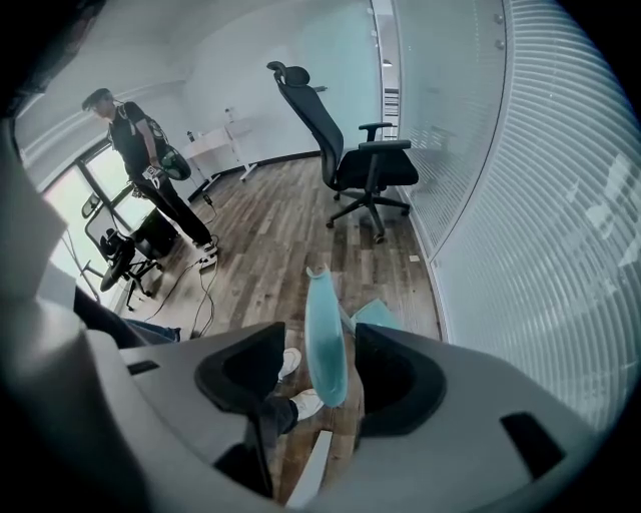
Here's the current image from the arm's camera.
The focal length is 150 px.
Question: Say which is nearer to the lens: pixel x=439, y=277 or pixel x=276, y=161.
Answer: pixel x=439, y=277

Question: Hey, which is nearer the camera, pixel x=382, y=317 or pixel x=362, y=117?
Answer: pixel x=382, y=317

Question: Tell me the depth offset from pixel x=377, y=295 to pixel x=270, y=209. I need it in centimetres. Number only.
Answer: 73.9

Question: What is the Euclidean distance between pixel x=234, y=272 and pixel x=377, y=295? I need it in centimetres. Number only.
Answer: 105.2

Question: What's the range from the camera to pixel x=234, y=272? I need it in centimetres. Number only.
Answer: 110.5

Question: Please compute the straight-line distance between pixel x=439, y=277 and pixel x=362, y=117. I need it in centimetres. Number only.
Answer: 235.2

